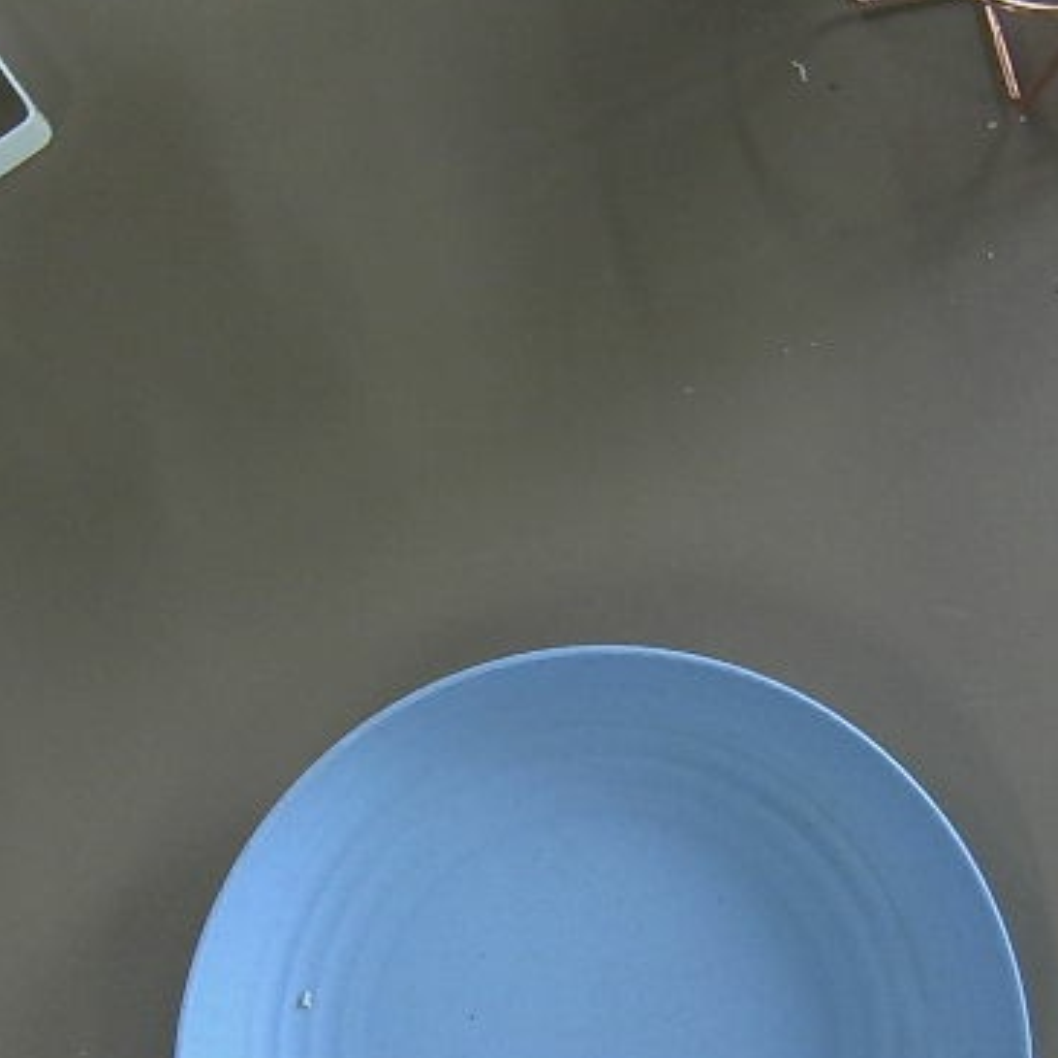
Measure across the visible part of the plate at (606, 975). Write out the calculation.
Physical span ≈ 21.8 cm
Edges: (193, 966), (1015, 966)
Span in the image = 1015 − 193 = 822 px
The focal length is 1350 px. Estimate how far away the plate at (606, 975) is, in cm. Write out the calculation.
Distance = focal length × physical span / span in the image = 1350 × 21.8 / 822 = 35.8 cm
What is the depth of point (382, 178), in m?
0.406
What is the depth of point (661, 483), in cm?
39.9
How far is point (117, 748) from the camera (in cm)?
38.7
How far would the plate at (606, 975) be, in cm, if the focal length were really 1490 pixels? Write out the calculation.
Distance = focal length × physical span / span in the image = 1490 × 21.8 / 822 = 39.5 cm
